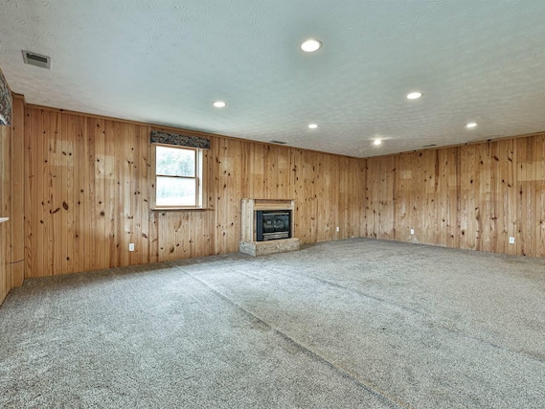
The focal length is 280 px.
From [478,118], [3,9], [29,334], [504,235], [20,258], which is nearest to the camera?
[3,9]

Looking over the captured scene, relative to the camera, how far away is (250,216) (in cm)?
564

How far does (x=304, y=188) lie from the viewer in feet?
22.9

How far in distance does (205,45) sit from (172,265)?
11.0ft

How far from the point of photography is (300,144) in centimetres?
632

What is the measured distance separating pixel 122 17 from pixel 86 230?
3.25 m

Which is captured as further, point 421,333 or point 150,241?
point 150,241

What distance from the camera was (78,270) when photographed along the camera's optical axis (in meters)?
4.02

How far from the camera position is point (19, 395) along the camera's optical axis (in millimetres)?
1536

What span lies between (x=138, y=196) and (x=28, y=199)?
54.3 inches

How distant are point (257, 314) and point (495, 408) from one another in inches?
68.2

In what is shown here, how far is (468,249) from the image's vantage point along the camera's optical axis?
6321mm

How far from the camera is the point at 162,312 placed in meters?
2.65

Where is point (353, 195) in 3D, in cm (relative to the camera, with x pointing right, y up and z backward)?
(234, 25, -818)

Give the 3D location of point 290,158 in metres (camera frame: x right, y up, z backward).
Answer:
(0.43, 1.09, -6.70)

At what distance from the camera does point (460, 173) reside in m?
6.45

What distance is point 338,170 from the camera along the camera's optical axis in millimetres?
7789

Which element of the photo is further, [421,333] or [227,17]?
[421,333]

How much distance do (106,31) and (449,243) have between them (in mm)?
7392

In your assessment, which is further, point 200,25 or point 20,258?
point 20,258

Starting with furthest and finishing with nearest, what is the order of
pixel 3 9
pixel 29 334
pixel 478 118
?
pixel 478 118, pixel 29 334, pixel 3 9

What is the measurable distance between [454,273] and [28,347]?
5.00m

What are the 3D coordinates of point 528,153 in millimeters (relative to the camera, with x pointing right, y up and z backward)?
(4926, 978, -5566)
